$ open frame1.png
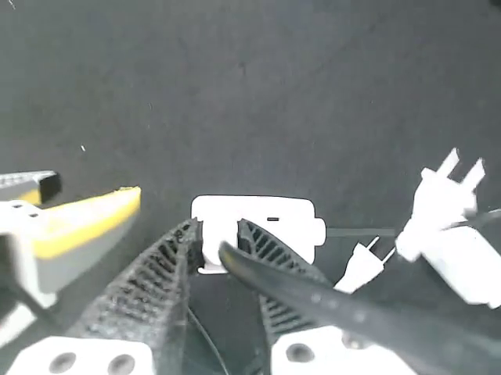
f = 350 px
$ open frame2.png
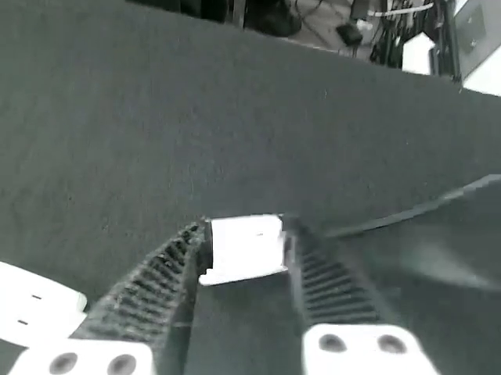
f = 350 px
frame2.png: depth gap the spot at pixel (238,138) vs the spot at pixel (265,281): 3 centimeters.
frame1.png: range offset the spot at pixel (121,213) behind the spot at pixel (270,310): 8 centimeters.
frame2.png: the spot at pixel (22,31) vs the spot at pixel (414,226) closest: The spot at pixel (414,226).
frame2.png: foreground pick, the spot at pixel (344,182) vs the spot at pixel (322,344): The spot at pixel (322,344).
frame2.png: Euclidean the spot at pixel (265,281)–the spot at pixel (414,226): 10 centimeters.
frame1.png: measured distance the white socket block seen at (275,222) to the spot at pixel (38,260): 9 centimeters.
